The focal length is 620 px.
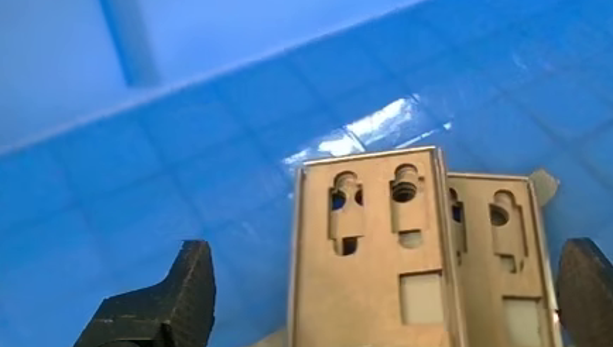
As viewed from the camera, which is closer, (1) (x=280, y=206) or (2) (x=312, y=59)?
(1) (x=280, y=206)

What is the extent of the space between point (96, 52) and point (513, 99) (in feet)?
0.503

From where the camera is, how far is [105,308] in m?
0.126

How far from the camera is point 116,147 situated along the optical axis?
8.76 inches

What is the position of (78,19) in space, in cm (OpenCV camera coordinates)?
(-7.2, -4.9, 20.5)

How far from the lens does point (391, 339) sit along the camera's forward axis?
0.148m

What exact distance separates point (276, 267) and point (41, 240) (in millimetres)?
75

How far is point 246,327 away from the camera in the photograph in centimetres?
17.6

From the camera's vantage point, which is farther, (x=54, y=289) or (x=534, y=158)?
(x=534, y=158)

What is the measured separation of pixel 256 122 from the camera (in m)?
0.231

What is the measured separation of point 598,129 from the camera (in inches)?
8.97

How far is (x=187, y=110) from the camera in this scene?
0.768 feet

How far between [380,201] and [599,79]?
0.426 feet

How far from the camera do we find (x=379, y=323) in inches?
5.95

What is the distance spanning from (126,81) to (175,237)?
6.6 centimetres

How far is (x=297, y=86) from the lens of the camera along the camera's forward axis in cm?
24.3

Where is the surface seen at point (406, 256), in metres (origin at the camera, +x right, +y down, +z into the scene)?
(0.027, 0.022, 0.162)

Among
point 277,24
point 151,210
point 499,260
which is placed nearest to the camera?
point 499,260

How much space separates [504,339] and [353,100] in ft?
0.371

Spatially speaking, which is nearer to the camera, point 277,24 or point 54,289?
point 54,289

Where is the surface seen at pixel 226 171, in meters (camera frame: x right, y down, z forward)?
(-0.027, 0.000, 0.215)

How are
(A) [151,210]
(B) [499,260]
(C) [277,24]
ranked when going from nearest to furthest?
(B) [499,260]
(A) [151,210]
(C) [277,24]

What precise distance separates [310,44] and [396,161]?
0.310 ft
